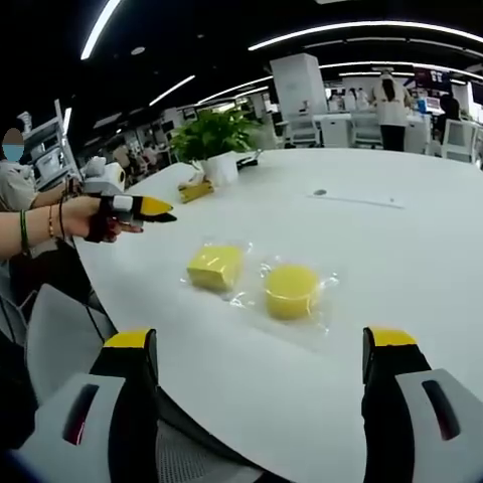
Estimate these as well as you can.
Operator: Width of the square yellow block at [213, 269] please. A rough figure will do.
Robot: 99 mm
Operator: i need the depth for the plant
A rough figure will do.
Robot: 732 mm
